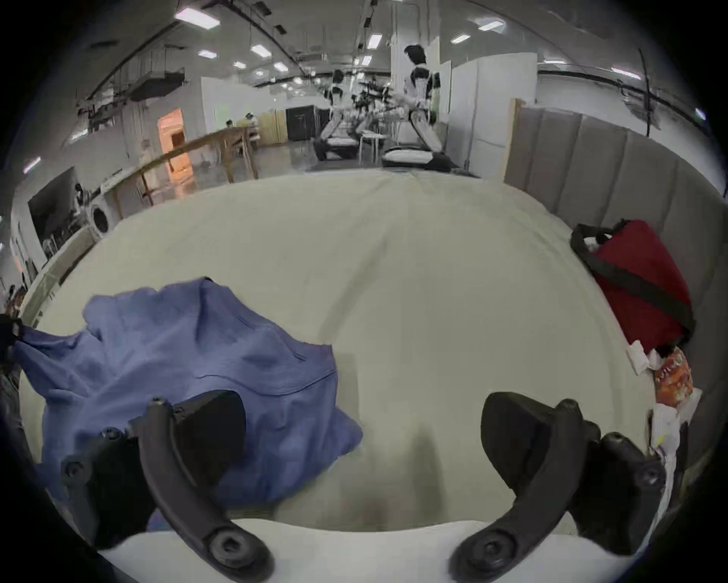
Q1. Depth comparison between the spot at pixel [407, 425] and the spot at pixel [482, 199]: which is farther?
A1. the spot at pixel [482, 199]

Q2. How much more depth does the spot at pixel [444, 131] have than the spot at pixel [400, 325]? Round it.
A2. 2.58 m

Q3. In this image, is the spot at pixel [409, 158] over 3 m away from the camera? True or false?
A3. false

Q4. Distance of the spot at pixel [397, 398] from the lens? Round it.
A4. 0.15 m

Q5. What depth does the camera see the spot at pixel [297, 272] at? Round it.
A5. 0.26 m

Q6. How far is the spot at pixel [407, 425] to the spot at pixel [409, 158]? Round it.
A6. 2.17 m

